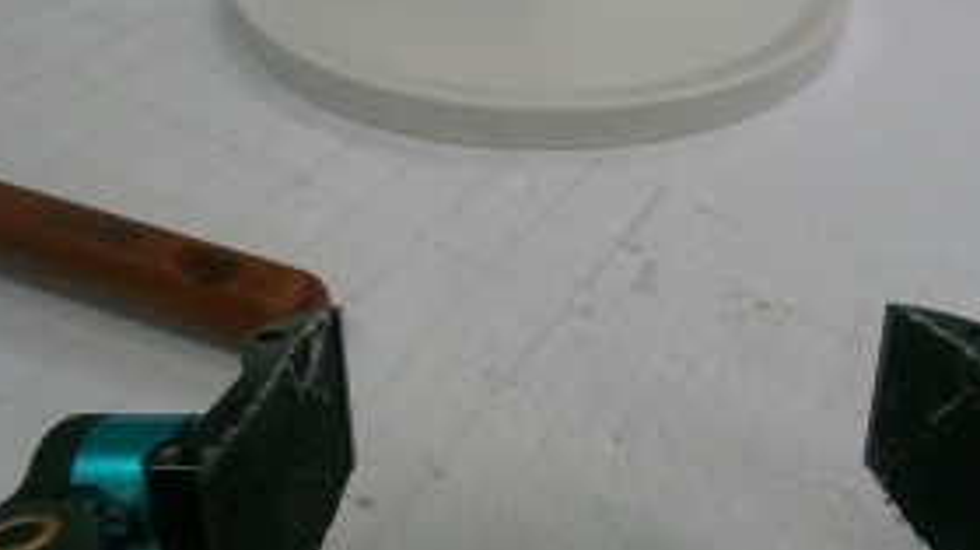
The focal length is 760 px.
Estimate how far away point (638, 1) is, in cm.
23.0
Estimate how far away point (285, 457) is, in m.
0.080
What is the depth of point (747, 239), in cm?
17.6
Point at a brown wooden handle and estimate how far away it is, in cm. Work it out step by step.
Position in the image: (208, 289)
Opposite edges: (44, 277), (67, 200)
Span in the image = sqrt((67 - 44)**2 + (277 - 200)**2) = 80 px
Physical span ~ 1.6 cm
Distance = focal length * physical span / span in the image = 760 * 1.6 / 80 = 15.2 cm
